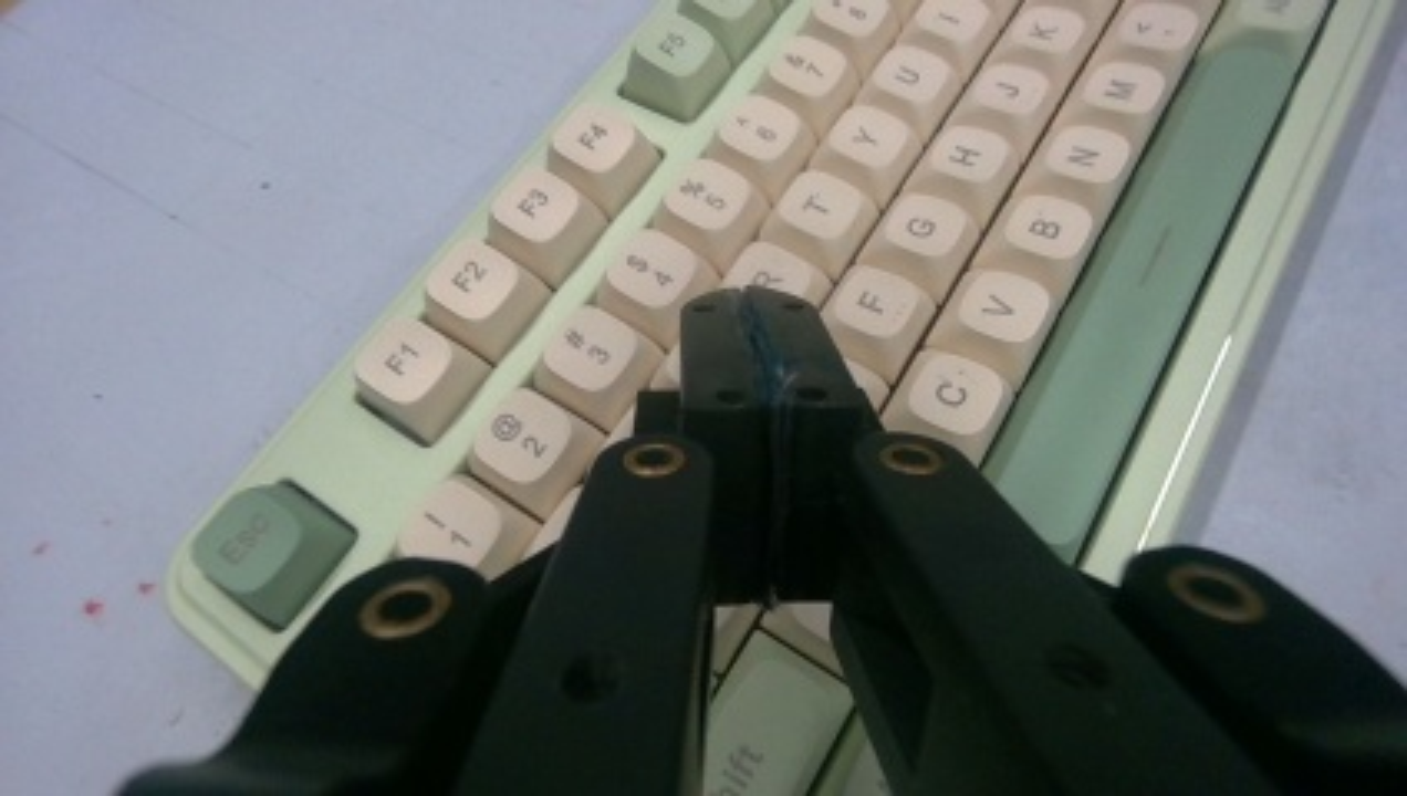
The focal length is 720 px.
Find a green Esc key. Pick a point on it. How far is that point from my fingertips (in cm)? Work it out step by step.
Where the fingertips would meet: at (735, 367), depth ≈ 10.8 cm
Green Esc key: at (267, 548), depth ≈ 11.4 cm
Forward = object depth - fingertip depth = 11.4 - 10.8 = 0.6 cm
Right of the fingertips ≈ -7.4 cm
Down from the fingertips ≈ 2.9 cm
Total distance = sqrt(forward^2 + right^2 + down^2) = sqrt(0.6^2 + (-7.4)^2 + 2.9^2) = 8.0 cm
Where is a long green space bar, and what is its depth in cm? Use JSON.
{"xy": [1146, 283], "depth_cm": 12.2}
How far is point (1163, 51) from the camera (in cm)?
14.2
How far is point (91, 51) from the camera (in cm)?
25.2
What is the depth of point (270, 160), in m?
0.213
